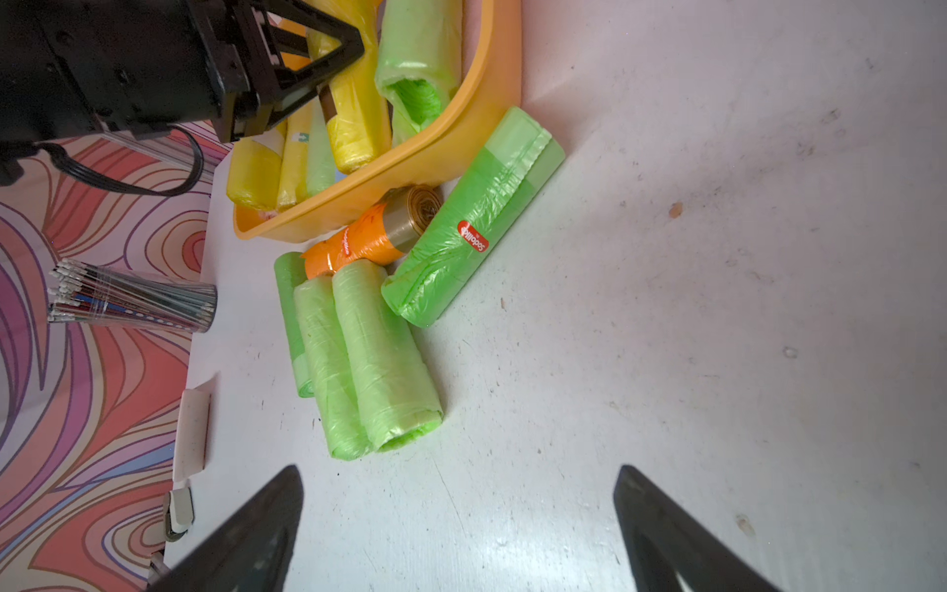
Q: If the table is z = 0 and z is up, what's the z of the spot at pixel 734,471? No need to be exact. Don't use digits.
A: zero millimetres
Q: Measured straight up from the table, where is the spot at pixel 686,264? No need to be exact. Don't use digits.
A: zero millimetres
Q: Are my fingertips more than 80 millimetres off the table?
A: yes
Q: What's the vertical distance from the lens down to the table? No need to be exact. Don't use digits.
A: two hundred two millimetres
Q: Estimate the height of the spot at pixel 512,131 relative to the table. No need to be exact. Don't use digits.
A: forty-three millimetres
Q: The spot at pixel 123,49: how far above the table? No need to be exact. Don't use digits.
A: one hundred ninety-three millimetres
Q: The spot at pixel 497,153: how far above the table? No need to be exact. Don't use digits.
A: forty-two millimetres
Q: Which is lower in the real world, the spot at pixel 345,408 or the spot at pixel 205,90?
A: the spot at pixel 345,408
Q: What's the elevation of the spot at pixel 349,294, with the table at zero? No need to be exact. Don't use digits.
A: forty-five millimetres
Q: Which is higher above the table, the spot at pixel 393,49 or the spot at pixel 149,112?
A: the spot at pixel 149,112
